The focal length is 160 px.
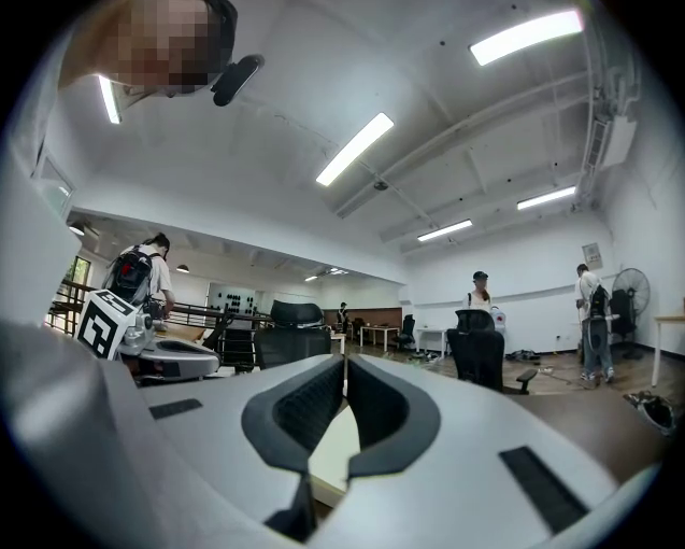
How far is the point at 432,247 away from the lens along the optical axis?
14.160ft

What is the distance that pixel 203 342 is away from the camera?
157.1 cm

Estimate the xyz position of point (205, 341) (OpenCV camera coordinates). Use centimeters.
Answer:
(-167.7, 82.4, 156.9)

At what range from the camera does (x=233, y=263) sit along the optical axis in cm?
509.7

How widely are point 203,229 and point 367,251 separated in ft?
11.417

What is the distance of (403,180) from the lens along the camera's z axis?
7.971 feet

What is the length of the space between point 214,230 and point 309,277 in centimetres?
353.1

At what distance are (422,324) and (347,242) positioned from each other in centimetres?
323.9

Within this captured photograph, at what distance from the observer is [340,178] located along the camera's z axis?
2862mm

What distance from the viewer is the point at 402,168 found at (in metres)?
2.366

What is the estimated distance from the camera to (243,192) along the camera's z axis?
252.8 centimetres

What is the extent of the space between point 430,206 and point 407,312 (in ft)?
10.515

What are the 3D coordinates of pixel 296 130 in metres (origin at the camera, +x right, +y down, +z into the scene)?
(-0.717, -2.200, 1.960)

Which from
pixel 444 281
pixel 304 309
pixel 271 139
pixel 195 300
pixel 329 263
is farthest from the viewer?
pixel 195 300

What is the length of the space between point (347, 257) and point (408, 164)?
222.8cm

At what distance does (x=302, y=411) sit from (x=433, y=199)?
3850 mm

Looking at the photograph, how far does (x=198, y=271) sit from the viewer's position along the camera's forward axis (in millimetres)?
4467

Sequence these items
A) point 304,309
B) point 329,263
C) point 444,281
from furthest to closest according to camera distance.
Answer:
point 444,281 > point 329,263 > point 304,309

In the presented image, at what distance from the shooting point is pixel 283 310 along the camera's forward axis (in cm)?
98.1

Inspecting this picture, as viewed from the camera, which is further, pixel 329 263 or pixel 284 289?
pixel 284 289

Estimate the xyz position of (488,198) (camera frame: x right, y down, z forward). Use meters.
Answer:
(2.881, -1.501, 2.364)

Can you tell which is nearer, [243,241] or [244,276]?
[243,241]

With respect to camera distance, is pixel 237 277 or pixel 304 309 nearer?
pixel 304 309
